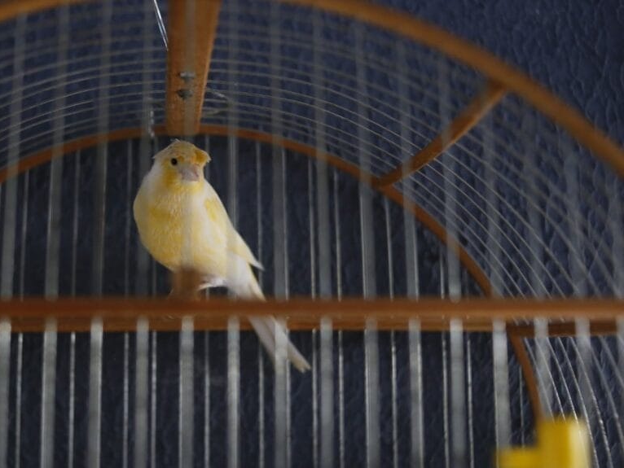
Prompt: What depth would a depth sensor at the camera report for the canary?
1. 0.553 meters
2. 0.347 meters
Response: 1

